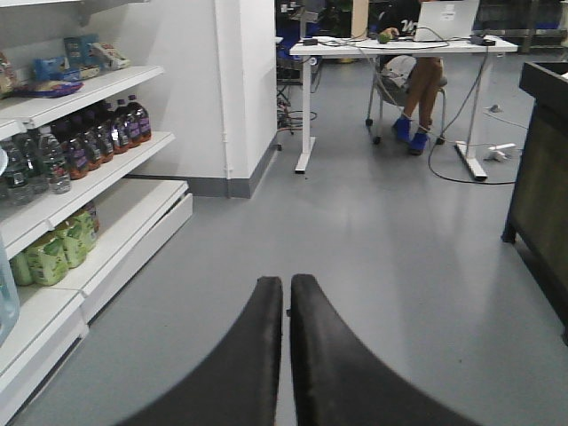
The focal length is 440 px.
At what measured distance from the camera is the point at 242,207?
233.4 centimetres

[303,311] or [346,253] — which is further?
[346,253]

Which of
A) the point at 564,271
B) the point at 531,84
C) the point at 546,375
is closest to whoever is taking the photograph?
the point at 546,375

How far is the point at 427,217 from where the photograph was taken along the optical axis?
2.173 metres

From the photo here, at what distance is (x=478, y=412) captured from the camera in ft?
3.891

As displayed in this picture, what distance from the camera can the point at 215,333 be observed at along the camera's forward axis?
4.887 ft

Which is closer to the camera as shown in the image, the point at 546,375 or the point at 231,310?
the point at 546,375

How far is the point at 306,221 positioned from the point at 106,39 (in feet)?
4.394

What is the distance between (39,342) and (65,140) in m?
0.679

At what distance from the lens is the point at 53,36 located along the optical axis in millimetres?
1874

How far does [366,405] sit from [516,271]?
1.945m

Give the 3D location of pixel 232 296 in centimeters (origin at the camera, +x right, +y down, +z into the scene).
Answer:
(-18.2, 37.0, 165.6)

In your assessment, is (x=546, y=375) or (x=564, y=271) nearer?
(x=546, y=375)

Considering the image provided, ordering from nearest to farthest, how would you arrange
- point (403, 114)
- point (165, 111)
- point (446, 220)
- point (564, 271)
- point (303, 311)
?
point (303, 311), point (564, 271), point (446, 220), point (165, 111), point (403, 114)

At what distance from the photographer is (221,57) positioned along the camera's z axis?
2152 mm

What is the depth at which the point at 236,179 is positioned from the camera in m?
2.417

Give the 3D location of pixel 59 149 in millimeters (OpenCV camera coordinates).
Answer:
(-733, -163, 1471)

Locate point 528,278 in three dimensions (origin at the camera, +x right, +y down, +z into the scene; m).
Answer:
(0.954, 0.308, 1.712)

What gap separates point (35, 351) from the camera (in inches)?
48.44

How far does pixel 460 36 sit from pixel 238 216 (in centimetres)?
165.8

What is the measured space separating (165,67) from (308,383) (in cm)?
232.2

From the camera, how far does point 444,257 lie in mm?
1853

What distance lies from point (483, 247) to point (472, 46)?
1139 mm
